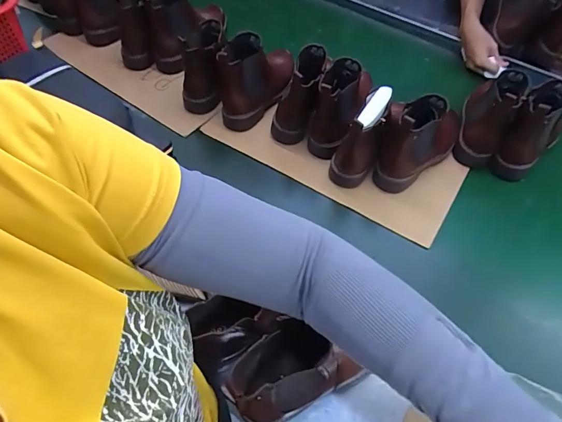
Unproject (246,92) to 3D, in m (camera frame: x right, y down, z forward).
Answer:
(-0.067, -0.229, 0.765)

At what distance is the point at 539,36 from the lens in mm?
874

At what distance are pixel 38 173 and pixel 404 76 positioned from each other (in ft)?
3.363

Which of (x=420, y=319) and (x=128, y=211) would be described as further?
(x=420, y=319)

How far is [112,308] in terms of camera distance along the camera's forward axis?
214 millimetres

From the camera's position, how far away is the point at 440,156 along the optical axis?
0.775 meters

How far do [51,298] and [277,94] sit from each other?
0.741 meters

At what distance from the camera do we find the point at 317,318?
288 mm

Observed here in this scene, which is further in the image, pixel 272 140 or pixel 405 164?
pixel 272 140

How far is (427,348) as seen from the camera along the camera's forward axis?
0.251 metres

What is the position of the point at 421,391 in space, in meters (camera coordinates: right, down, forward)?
(0.087, 0.112, 0.245)

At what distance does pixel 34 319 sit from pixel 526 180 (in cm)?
85.5

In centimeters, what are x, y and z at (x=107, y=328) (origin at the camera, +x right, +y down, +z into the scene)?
(-9.2, 6.2, 21.1)

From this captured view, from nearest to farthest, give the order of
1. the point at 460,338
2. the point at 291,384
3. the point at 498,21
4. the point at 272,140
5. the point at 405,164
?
the point at 460,338 < the point at 291,384 < the point at 405,164 < the point at 272,140 < the point at 498,21

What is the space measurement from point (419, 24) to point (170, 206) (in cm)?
101.5

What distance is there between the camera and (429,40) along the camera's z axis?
3.353 ft

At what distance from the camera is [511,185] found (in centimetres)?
77.7

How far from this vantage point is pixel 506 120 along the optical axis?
2.334 feet

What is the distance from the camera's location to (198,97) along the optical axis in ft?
2.736

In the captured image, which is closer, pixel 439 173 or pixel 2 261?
pixel 2 261

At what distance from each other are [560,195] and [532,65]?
14.13 inches

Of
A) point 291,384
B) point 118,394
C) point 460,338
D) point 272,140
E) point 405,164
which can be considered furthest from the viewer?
point 272,140

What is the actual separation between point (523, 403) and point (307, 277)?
150mm
